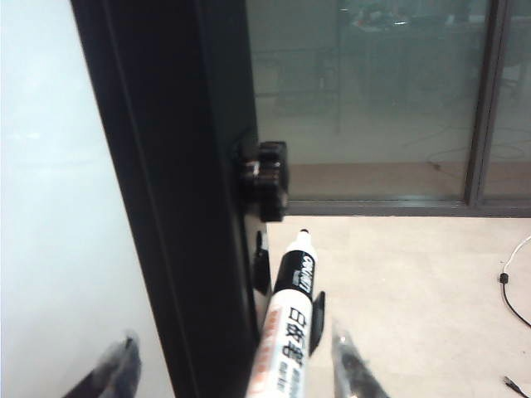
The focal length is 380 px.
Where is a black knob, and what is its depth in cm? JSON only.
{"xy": [266, 177], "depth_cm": 9.6}
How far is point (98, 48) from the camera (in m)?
0.083
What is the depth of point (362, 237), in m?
1.679
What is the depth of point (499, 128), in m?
1.588
